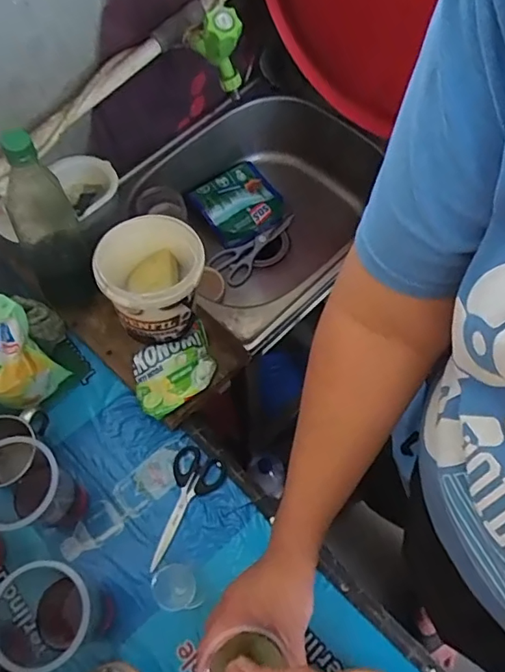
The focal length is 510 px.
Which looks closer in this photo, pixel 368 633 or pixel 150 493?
pixel 368 633

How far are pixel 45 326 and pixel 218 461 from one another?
0.283 meters

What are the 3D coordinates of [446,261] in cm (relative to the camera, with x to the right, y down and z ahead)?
(10.7, -4.1, 28.7)

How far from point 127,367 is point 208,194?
0.439 meters

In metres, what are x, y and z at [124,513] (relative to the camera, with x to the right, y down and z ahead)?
(-0.160, 0.222, 0.620)

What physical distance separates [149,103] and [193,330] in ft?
1.322

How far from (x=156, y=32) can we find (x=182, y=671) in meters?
0.811

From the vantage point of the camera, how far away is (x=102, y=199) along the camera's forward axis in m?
0.760

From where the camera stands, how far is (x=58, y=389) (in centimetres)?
69.0

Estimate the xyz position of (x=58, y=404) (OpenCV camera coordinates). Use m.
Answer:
(-0.266, 0.094, 0.685)

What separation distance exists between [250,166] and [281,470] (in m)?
0.648

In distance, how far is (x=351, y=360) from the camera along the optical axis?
37.9 cm

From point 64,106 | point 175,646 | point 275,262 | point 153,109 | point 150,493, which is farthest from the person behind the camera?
point 275,262

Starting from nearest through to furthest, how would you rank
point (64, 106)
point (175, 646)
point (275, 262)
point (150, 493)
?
point (175, 646)
point (150, 493)
point (64, 106)
point (275, 262)

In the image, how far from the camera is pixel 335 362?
0.384 meters

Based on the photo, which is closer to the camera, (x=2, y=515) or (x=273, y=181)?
(x=2, y=515)

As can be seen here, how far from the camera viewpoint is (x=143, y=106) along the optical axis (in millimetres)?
840

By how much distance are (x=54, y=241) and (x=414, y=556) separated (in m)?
0.561

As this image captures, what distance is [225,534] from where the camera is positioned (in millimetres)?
603

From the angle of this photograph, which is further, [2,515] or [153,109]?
[153,109]

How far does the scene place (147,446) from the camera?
0.653 meters

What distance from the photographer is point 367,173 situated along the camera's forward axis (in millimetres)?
982

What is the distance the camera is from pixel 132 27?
762mm
